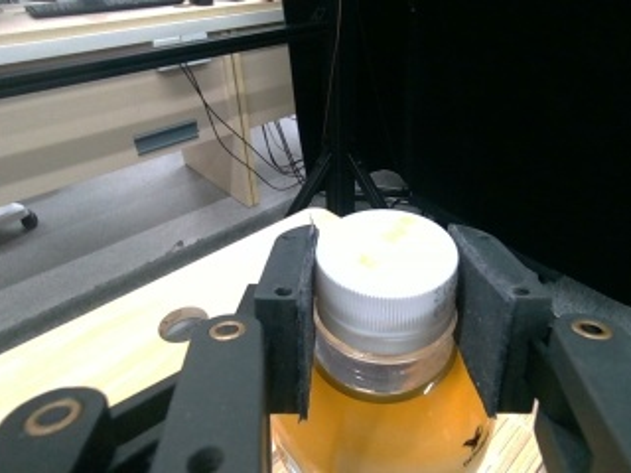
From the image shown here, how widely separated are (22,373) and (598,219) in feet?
4.17

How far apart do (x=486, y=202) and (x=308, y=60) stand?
0.72 m

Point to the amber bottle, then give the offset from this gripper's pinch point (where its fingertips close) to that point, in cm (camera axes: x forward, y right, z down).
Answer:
(383, 414), offset (-3.4, -0.3, 2.6)

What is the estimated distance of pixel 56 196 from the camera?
6.226 feet

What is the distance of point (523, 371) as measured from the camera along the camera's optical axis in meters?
0.07

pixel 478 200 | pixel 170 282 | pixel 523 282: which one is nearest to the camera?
pixel 523 282

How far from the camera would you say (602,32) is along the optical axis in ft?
3.08

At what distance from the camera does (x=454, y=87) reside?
128.1cm

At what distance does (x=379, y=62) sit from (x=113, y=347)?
1223mm

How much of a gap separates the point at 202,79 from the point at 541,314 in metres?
1.50

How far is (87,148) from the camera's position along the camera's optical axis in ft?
4.27

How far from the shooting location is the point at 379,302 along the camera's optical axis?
7.3 centimetres

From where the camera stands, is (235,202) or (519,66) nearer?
(519,66)

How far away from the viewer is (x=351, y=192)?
157.4 cm

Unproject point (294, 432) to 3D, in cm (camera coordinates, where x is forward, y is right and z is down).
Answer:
(8.8, -0.4, 4.0)

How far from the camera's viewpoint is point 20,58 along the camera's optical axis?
3.431 ft

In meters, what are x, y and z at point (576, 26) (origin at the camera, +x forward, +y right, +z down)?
(0.971, 0.616, -0.496)

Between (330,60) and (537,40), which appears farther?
(330,60)
